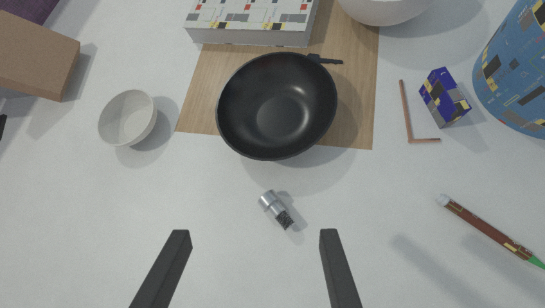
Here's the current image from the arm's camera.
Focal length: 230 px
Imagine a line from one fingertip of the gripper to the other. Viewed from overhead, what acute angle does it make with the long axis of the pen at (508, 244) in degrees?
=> 43
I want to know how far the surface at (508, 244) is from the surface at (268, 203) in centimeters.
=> 22.4
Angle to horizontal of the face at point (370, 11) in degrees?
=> 84
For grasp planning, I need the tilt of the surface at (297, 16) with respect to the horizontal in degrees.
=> 0
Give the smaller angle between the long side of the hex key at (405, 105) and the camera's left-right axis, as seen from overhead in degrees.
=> 88
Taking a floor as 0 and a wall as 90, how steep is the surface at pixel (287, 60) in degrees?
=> 63
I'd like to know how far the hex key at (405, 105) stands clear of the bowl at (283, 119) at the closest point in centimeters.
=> 8.6
